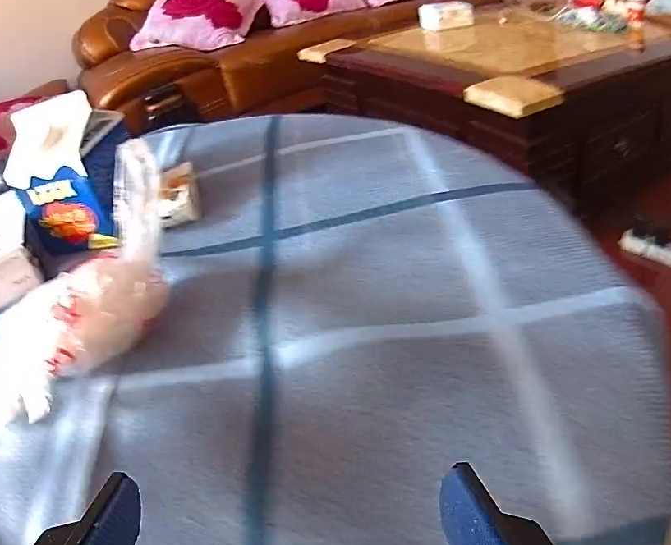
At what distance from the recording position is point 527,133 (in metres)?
0.902

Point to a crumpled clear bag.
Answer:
[111, 307]

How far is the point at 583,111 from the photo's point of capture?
3.180 ft

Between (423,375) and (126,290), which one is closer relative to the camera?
(423,375)

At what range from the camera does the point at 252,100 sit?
1.878 m

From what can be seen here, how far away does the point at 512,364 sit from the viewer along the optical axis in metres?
0.187

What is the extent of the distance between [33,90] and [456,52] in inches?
79.08

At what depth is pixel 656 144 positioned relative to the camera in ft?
4.047

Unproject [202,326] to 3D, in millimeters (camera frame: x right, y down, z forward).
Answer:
(-66, 26, 247)

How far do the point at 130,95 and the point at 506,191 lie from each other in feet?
5.634

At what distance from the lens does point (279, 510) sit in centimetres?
16.0

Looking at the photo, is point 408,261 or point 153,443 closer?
point 153,443

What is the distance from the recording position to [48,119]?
29.7 centimetres

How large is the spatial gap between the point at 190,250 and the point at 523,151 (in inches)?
31.83

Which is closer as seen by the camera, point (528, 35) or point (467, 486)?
point (467, 486)

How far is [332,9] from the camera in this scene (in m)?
2.124

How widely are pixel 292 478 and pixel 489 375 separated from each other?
3.28 inches

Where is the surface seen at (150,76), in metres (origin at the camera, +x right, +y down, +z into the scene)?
(-0.650, -0.738, 1.679)
